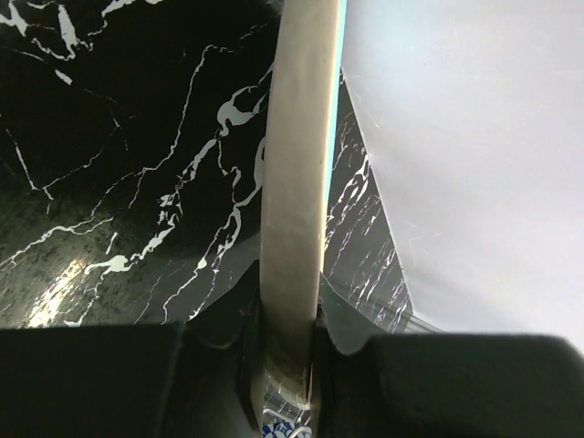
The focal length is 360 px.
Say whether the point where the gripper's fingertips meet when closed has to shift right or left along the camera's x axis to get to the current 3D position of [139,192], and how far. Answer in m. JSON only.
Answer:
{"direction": "left", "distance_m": 0.072}

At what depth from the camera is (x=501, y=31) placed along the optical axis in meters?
0.181

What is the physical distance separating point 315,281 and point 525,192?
0.255 metres

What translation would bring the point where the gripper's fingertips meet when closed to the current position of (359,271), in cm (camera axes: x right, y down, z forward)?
(8.5, 4.3, 30.2)

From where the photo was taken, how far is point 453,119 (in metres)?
0.252

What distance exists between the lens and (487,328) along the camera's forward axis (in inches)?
25.41

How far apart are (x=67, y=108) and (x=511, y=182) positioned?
0.291m

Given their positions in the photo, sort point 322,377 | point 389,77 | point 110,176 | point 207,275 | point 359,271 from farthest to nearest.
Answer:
point 359,271
point 389,77
point 207,275
point 110,176
point 322,377

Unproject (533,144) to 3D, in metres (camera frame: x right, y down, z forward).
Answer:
(0.157, -0.051, 0.231)

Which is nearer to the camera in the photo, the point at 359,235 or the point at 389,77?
the point at 389,77

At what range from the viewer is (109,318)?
0.595ft

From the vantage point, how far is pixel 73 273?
0.159m

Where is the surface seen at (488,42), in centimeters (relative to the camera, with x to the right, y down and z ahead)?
(10.5, -9.7, 18.9)

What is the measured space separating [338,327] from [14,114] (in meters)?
0.131

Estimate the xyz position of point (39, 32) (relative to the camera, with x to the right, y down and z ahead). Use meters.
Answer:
(-0.087, -0.065, 0.120)

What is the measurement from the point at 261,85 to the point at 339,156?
0.120 metres

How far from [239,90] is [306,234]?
0.138m

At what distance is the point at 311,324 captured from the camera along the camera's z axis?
96 mm

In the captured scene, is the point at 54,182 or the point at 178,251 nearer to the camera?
the point at 54,182

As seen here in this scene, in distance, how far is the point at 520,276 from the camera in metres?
0.399

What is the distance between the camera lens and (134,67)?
0.149 metres

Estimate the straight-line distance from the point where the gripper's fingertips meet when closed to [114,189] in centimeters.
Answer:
8.7

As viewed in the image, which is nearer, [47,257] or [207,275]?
[47,257]

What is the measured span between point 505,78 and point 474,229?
199 mm

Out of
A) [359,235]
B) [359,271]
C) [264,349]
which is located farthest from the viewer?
[359,271]

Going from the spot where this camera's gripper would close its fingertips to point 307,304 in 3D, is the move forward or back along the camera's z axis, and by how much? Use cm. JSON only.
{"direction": "back", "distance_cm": 5.6}

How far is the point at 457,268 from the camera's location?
0.481 m
